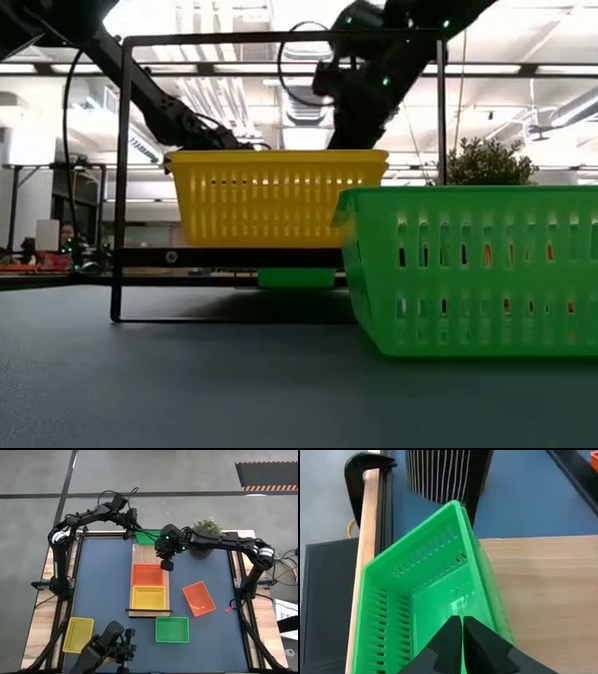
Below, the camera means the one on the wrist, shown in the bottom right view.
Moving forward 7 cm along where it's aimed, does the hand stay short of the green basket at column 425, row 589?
Yes
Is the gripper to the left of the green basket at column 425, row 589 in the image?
No
